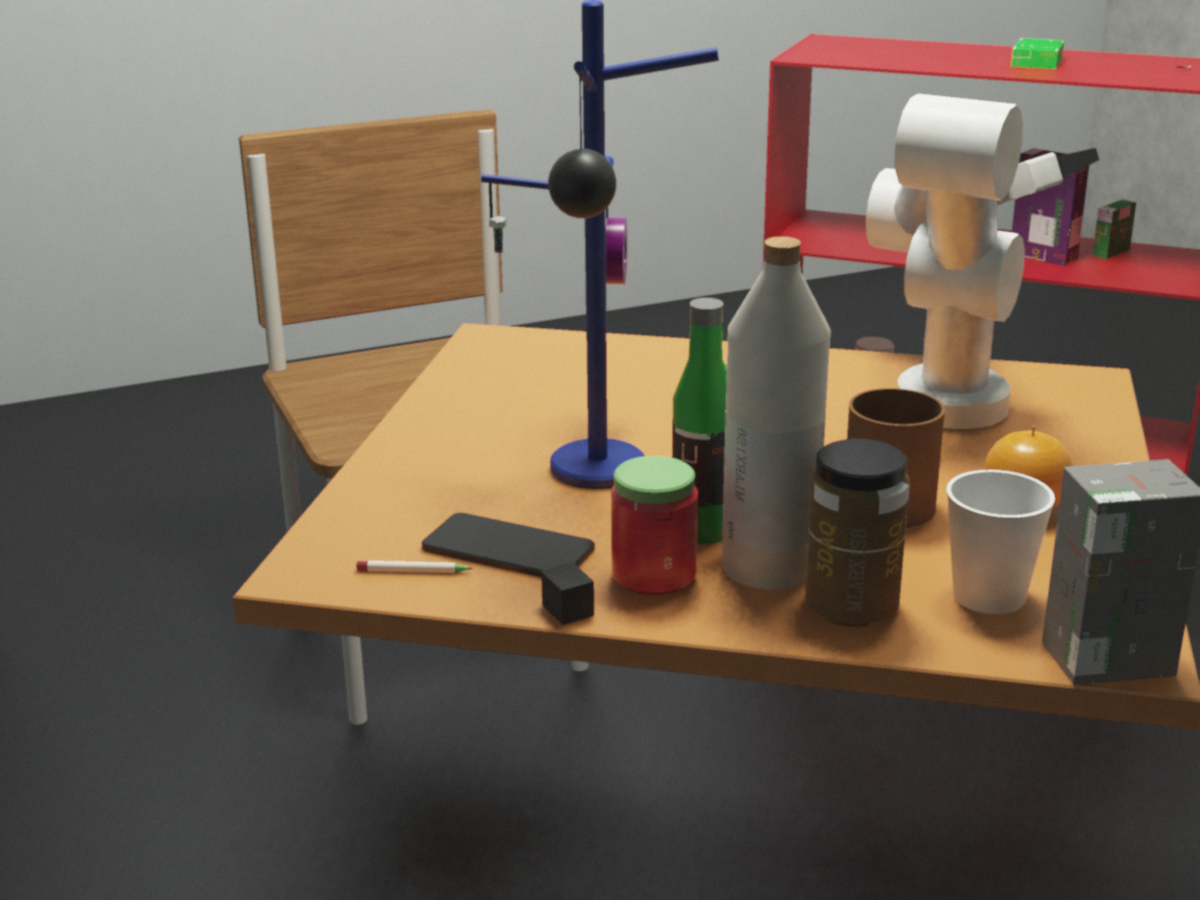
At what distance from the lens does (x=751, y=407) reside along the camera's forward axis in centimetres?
135.1

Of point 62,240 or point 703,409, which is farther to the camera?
point 62,240

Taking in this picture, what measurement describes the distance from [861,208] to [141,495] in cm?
216.7

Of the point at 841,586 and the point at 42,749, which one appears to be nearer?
the point at 841,586

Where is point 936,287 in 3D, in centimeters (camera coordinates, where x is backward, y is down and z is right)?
(-168.3, -17.3, 35.9)

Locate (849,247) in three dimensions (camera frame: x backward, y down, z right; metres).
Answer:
(-2.642, -0.339, 0.418)

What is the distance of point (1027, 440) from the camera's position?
4.985 feet

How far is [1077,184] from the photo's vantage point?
2.49m

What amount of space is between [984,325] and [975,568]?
0.43 m

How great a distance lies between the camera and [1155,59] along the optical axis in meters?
2.49

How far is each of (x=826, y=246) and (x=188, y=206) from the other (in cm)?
168.4

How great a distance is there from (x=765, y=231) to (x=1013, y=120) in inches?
42.12

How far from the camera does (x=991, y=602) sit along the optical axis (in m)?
1.37

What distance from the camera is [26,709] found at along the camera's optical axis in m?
2.54

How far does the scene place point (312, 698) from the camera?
255.7 cm

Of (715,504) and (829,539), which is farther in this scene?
(715,504)

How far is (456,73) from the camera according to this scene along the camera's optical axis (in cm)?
378.0
